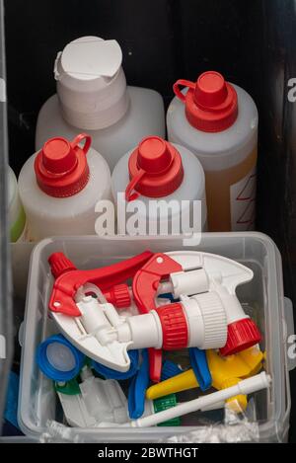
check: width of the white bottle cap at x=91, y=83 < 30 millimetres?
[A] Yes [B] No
[B] No
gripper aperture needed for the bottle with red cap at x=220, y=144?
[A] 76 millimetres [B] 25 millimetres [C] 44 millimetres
[A] 76 millimetres
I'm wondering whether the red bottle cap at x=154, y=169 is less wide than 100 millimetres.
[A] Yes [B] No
[A] Yes
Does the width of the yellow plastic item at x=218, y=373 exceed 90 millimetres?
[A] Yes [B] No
[B] No
